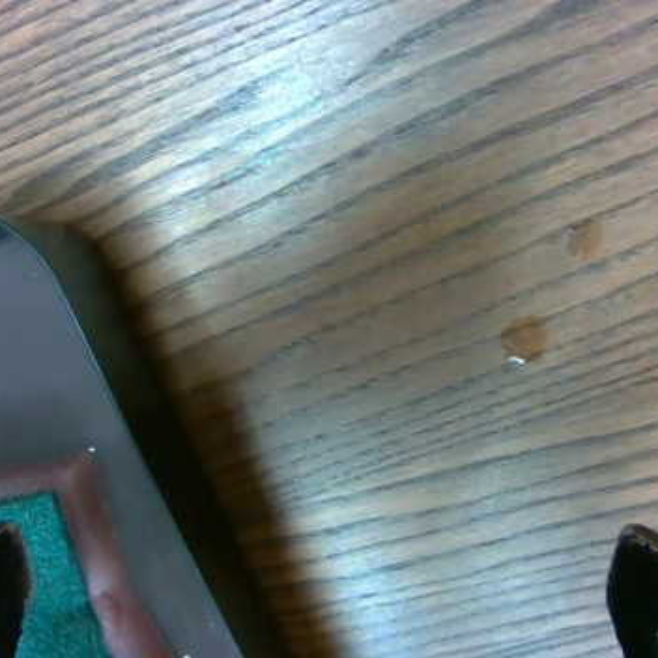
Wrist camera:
In order to align with the coarse green sponge at pixel (62,645), should the arm translate left or right? Answer in a sentence.
Relative to my fingers, the coarse green sponge at pixel (62,645) is on my left.
Forward gap along the gripper's pointing direction between gripper tips and the coarse green sponge at pixel (62,645)? Answer in a sentence.
To be level with the coarse green sponge at pixel (62,645), the gripper must still advance 4.8cm.
Up or down, and how much, to bring the fingers in line with the coarse green sponge at pixel (62,645) in the wrist camera picture? Answer in a sentence.
According to the wrist camera, the coarse green sponge at pixel (62,645) sits relative to the claw's center line at 8.2cm down.
